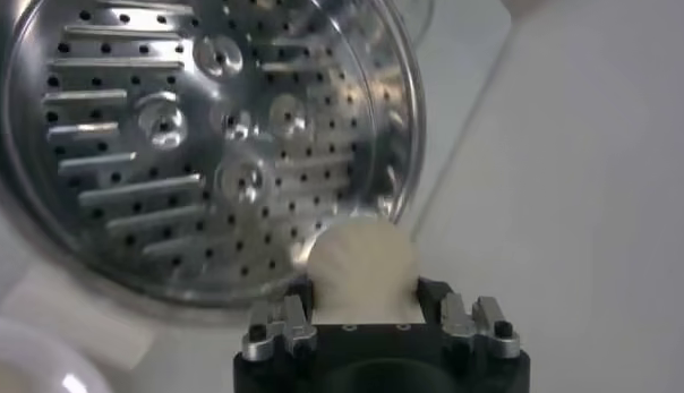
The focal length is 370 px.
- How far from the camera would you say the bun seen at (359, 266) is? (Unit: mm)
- approximately 227 mm
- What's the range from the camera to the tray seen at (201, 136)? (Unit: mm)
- approximately 302 mm
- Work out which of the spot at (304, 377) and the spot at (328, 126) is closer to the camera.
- the spot at (304, 377)
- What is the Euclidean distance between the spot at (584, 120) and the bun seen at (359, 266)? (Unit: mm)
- approximately 413 mm
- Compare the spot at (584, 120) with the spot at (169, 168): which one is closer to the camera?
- the spot at (169, 168)
